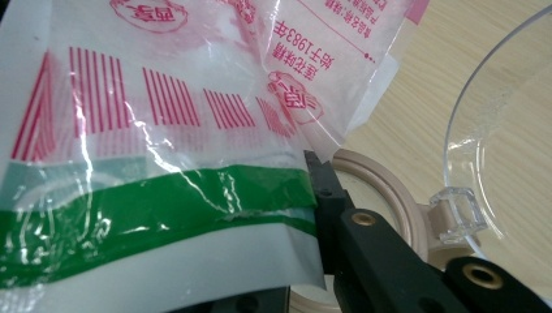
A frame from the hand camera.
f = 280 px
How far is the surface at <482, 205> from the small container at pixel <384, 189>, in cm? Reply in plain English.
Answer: It's about 15.8 centimetres.
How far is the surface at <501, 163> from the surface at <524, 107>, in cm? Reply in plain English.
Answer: It's about 7.6 centimetres.
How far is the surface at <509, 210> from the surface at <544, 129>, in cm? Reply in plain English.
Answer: It's about 9.7 centimetres.
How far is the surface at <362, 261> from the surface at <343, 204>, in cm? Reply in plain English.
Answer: It's about 2.3 centimetres.
